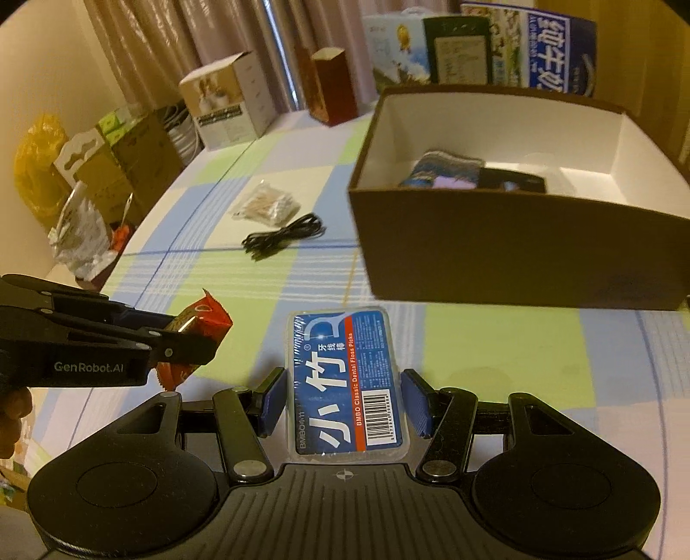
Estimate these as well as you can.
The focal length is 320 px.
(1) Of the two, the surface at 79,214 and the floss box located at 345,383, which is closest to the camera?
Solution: floss box located at 345,383
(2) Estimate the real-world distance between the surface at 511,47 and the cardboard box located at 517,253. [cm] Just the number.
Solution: 49.2
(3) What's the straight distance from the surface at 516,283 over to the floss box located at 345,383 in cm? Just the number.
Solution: 18.2
